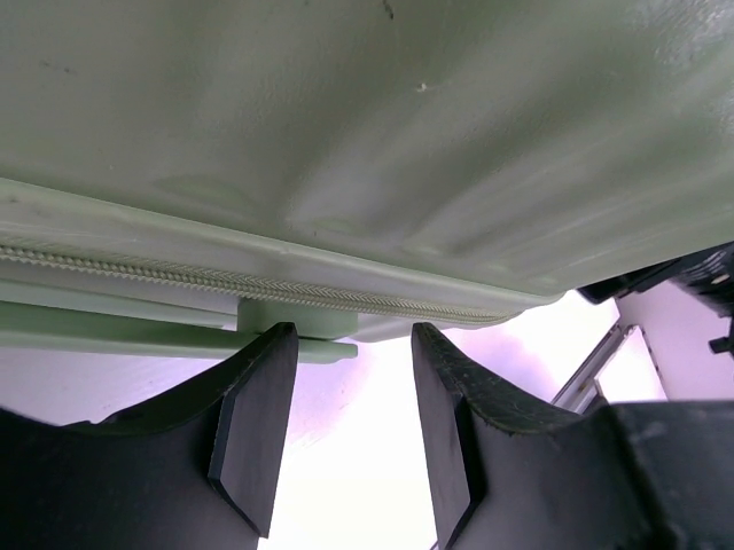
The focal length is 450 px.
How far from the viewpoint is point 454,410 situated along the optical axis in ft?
0.25

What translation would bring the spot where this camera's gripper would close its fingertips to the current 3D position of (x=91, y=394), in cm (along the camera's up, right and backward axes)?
(-3.4, -11.7, -4.6)

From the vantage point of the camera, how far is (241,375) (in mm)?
96

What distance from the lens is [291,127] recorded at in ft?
0.21

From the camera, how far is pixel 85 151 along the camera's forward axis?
64mm

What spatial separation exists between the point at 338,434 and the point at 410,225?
0.21 metres

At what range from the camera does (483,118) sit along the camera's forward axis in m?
0.07

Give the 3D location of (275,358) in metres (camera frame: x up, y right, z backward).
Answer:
(-0.020, -0.025, -0.118)

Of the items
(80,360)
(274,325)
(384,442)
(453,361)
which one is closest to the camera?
(453,361)

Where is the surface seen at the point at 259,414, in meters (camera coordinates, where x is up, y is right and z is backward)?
(-0.030, -0.025, -0.101)

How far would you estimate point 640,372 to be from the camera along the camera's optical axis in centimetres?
61.6

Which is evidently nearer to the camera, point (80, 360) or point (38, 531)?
point (38, 531)

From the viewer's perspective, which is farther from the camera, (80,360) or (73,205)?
(80,360)

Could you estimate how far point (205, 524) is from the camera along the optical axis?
7.2cm

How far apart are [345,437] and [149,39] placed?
0.26 meters

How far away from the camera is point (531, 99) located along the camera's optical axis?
65mm

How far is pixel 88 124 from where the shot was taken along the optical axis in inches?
2.37

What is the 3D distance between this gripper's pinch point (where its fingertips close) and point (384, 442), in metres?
0.17

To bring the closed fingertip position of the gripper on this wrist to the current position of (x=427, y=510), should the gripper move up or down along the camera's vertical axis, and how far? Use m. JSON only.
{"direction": "down", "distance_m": 0.141}

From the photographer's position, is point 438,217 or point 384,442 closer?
point 438,217

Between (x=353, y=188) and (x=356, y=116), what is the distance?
0.02 m

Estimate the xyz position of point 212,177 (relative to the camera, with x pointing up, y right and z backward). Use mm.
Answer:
(17, -25, -72)

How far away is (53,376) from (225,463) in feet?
0.51

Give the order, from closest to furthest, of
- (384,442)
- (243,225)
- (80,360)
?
(243,225) → (80,360) → (384,442)

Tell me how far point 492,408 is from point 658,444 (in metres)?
0.05

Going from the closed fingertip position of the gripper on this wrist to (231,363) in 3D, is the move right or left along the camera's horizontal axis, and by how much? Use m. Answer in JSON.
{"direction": "left", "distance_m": 0.027}

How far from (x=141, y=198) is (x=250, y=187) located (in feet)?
0.06
